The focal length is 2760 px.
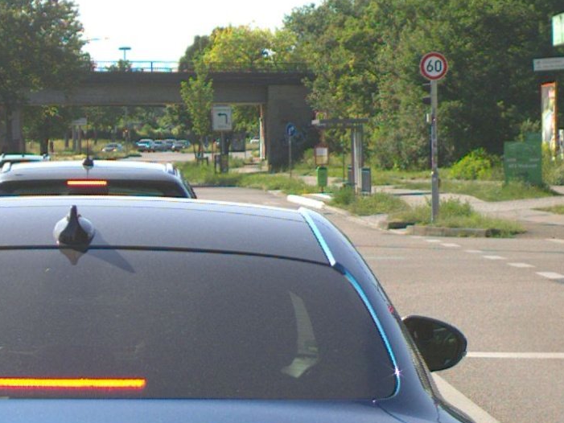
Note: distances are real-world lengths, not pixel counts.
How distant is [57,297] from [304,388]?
1.58 ft

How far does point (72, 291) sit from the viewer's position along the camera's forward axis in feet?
16.5

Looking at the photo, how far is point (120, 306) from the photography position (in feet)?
16.4

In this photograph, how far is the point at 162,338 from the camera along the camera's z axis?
4.98 m

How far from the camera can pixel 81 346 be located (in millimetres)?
4870

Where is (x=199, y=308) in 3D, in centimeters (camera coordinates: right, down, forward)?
(-16, 18, 520)

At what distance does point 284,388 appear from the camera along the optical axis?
504 cm

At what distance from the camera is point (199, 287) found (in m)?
5.05

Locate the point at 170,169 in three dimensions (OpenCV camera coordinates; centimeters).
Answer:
(-65, -24, 1604)

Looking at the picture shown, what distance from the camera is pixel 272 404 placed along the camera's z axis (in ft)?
15.8

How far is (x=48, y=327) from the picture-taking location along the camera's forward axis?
4.64 m

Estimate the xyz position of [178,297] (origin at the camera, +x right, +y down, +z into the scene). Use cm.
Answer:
(-19, 16, 516)

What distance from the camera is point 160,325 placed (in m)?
4.99
